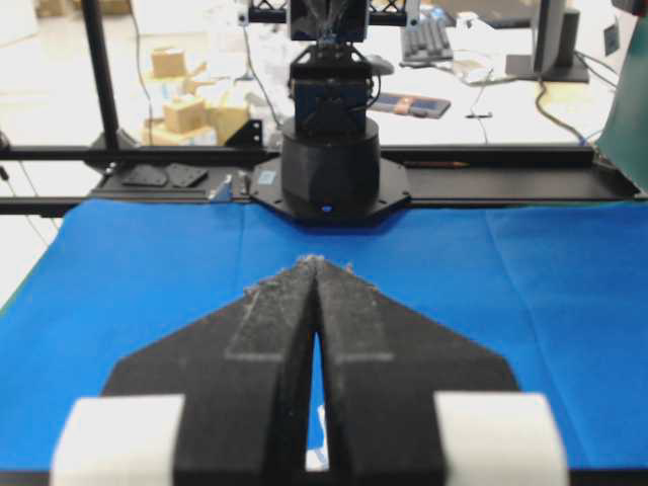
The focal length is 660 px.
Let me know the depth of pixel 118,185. approx. 0.881 m
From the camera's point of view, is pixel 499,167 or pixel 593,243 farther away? pixel 499,167
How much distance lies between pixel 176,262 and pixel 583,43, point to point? approx. 1.297 m
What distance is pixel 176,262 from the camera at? approx. 0.695 m
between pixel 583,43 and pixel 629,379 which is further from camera pixel 583,43
